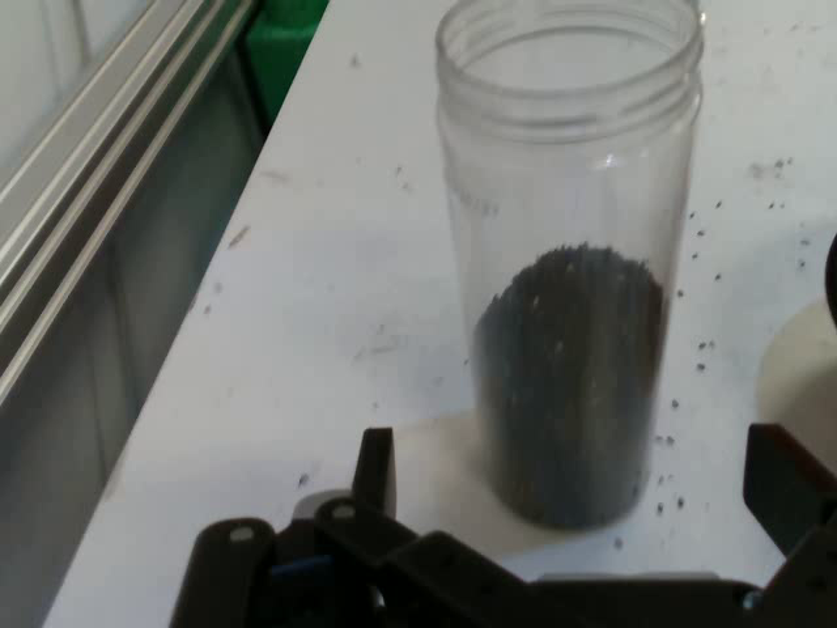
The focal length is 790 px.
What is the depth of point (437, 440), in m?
0.329
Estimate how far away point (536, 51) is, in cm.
21.3
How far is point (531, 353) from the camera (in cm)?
22.7
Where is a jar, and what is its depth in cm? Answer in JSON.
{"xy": [570, 97], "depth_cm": 16.3}
